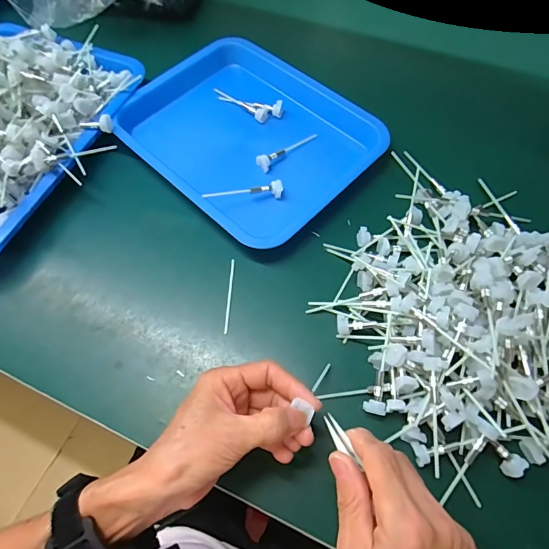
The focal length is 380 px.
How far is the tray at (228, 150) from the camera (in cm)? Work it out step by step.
Endpoints: (175, 65), (334, 199)
Physical size ≈ 25.0 cm
Apparent size = √((334 - 175)² + (199 - 65)²) = 208 px
Distance = focal length · physical size / apparent size = 380 · 25.0 / 208 = 45.7 cm
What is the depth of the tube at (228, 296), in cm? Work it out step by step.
Endpoints: (233, 258), (225, 335)
Physical size ≈ 7.6 cm
Apparent size = √((233 - 225)² + (335 - 258)²) = 77 px
Distance = focal length · physical size / apparent size = 380 · 7.6 / 77 = 37.5 cm
